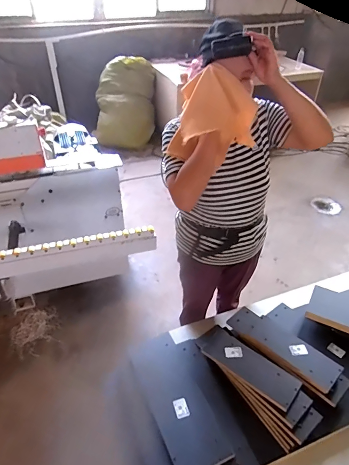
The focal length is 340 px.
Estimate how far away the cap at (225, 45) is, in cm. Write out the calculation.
Endpoints: (198, 53), (251, 40)
True size ~ 15.5 cm
Size in the image = sqrt((251 - 198)**2 + (53 - 40)**2) = 55 px
Depth = focal length * true size / size in the image = 340 * 15.5 / 55 = 95.8 cm
